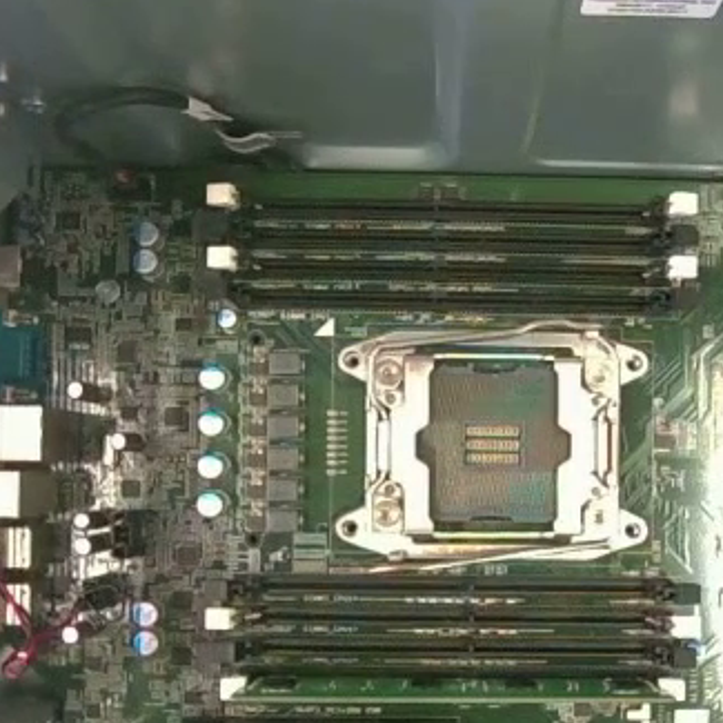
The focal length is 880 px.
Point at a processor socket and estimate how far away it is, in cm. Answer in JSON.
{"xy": [490, 428], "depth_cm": 29.4}
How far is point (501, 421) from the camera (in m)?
0.294
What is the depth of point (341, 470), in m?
0.295
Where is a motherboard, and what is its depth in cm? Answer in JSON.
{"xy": [388, 479], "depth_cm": 29.2}
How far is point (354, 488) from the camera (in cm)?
29.5
